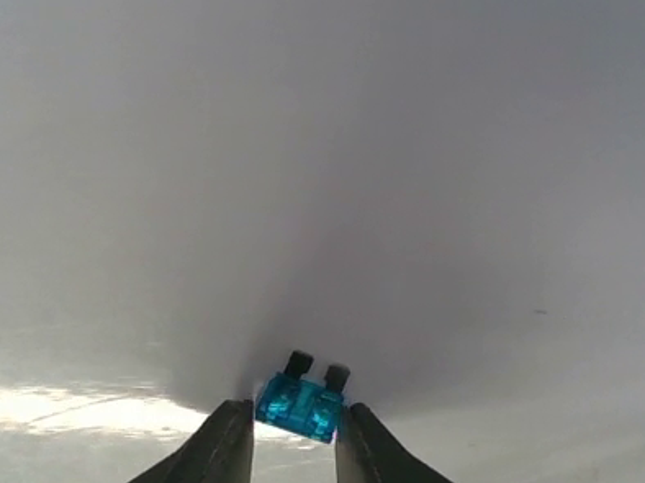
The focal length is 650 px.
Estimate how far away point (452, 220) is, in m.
0.128
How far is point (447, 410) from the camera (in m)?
0.148
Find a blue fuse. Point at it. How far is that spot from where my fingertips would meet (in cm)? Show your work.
Where the fingertips would meet: at (281, 416), depth ≈ 14.9 cm
Blue fuse: at (298, 406), depth ≈ 13.8 cm
Ahead = object depth - fingertip depth = 13.8 - 14.9 = -1.1 cm
Right of the fingertips ≈ 0.4 cm
Down from the fingertips ≈ -0.3 cm
Distance = sqrt(ahead^2 + right^2 + down^2) = sqrt((-1.1)^2 + 0.4^2 + (-0.3)^2) = 1.2 cm
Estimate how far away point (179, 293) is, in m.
0.133
